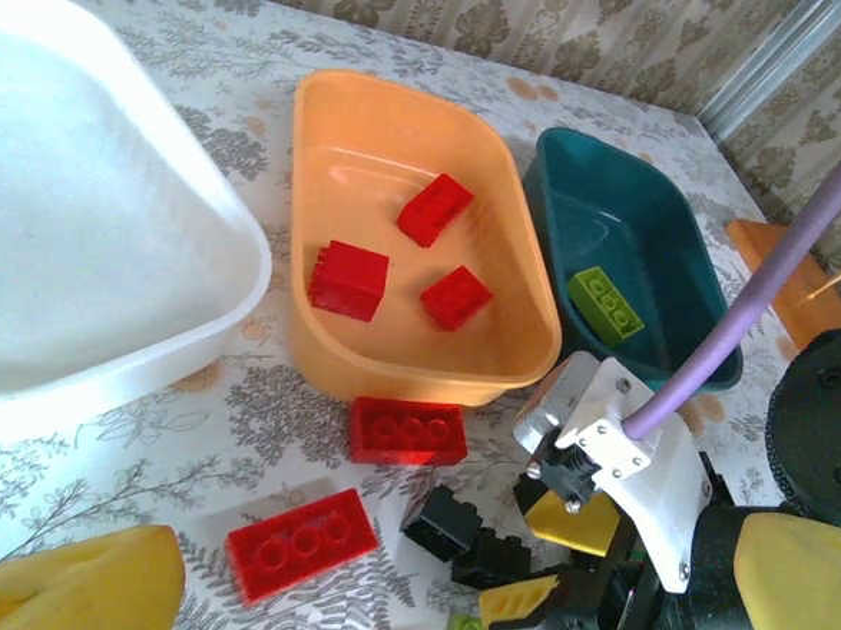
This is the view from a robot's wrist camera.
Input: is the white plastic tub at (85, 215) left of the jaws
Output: Yes.
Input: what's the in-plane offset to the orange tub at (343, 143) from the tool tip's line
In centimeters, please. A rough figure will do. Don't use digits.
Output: Left eight centimetres; up two centimetres.
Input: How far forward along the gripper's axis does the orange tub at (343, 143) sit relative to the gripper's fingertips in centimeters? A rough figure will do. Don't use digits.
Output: Thirty-eight centimetres.
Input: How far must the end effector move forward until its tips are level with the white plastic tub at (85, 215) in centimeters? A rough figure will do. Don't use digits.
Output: Twenty-five centimetres.
